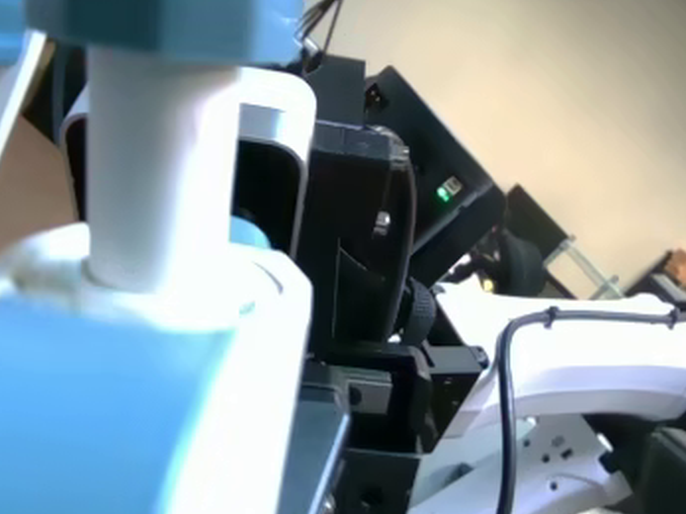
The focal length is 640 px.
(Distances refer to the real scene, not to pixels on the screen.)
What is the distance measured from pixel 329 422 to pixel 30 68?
54.8cm

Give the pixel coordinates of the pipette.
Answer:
(129, 331)

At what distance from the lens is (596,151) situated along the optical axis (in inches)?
155.88

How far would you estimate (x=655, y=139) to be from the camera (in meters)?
3.96

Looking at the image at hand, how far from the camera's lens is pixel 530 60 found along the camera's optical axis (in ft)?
12.48

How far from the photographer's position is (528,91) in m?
3.85

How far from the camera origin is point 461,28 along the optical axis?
373.8cm

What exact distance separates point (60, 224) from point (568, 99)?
143.01 inches

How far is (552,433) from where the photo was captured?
348 millimetres

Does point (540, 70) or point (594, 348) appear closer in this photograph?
point (594, 348)

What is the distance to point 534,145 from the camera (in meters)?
3.93

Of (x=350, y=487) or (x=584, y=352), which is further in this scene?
(x=584, y=352)

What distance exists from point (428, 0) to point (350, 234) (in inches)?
153.04

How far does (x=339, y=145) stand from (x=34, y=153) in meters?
0.91

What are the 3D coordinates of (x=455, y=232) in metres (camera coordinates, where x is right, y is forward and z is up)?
(0.037, 0.209, 0.008)

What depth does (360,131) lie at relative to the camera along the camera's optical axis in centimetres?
12.6

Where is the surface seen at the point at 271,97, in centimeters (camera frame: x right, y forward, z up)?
(-1.3, 11.5, 2.9)

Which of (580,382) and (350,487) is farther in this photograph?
(580,382)
